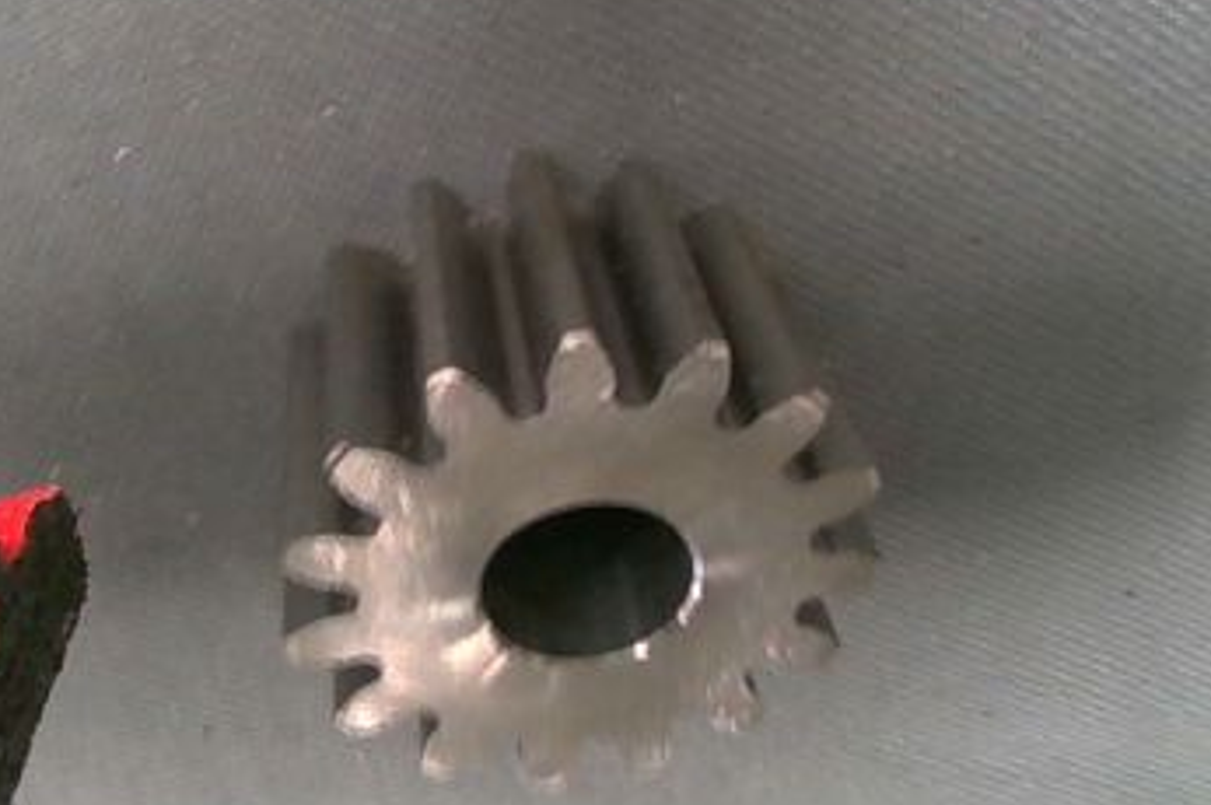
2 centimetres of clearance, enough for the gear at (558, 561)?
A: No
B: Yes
A

